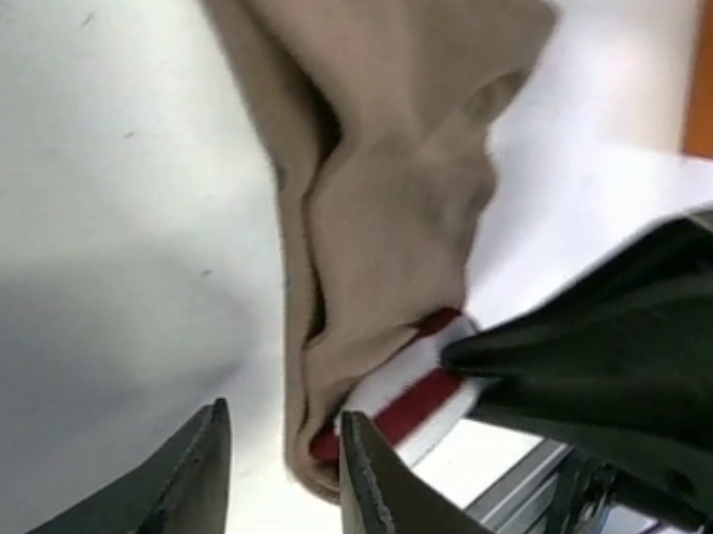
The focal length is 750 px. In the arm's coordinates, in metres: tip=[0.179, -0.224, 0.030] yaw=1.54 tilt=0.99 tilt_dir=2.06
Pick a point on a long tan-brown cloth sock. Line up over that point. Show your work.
Long tan-brown cloth sock: pixel (382, 33)
Where the gripper would land: (197, 385)
Error right in the picture ≈ 0.062 m
Error up in the picture ≈ 0.069 m
Picture right, in the arm's axes = (cos(yaw), sin(yaw)) = (cos(1.54), sin(1.54)) = (0.031, 1.000)
Picture up, in the arm's axes = (-sin(yaw), cos(yaw)) = (-1.000, 0.031)
Move = error right × picture right + error up × picture up = 0.062 × (0.031, 1.000) + 0.069 × (-1.000, 0.031) = (-0.067, 0.064) m
Target = tip + move = (0.179, -0.224) + (-0.067, 0.064) = (0.112, -0.160) m
Length of the move = √((-0.067)² + 0.064²) = 0.093 m
Lined up before moving (within 0.02 m)? 0.093 ≥ 0.02, so no
